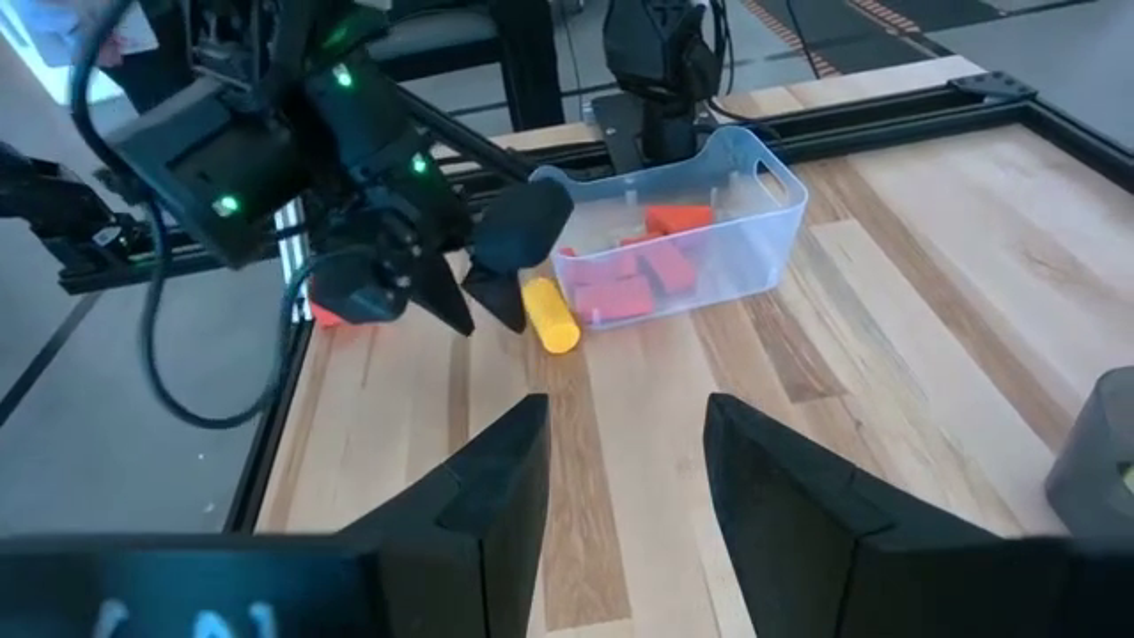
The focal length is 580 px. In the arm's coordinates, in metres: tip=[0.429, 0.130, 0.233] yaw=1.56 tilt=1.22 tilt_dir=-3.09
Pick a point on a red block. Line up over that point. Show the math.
Red block: pixel (615, 300)
Going straight down, the gripper lands: below the picture
Offset right in the picture ≈ -0.013 m
Offset up in the picture ≈ 0.269 m
Picture right, in the arm's axes = (cos(yaw), sin(yaw)) = (cos(1.56), sin(1.56)) = (0.011, 1.000)
Picture up, in the arm's axes = (-sin(yaw), cos(yaw)) = (-1.000, 0.011)
Move = offset right · picture right + offset up · picture up = -0.013 · (0.011, 1.000) + 0.269 · (-1.000, 0.011) = (-0.269, -0.010) m
Target = tip + move = (0.429, 0.130) + (-0.269, -0.010) = (0.160, 0.120) m
Length of the move = √((-0.269)² + (-0.010)²) = 0.269 m
Already lined up (within 0.02 m)? 0.269 ≥ 0.02, so no
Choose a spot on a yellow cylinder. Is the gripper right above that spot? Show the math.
Yellow cylinder: pixel (553, 319)
Going straight down, the gripper lands: below the picture
Offset right in the picture ≈ -0.060 m
Offset up in the picture ≈ 0.255 m
Picture right, in the arm's axes = (cos(yaw), sin(yaw)) = (cos(1.56), sin(1.56)) = (0.011, 1.000)
Picture up, in the arm's axes = (-sin(yaw), cos(yaw)) = (-1.000, 0.011)
Move = offset right · picture right + offset up · picture up = -0.060 · (0.011, 1.000) + 0.255 · (-1.000, 0.011) = (-0.256, -0.057) m
Target = tip + move = (0.429, 0.130) + (-0.256, -0.057) = (0.173, 0.073) m
Length of the move = √((-0.256)² + (-0.057)²) = 0.262 m
Lined up (within 0.02 m)? 0.262 ≥ 0.02, so no
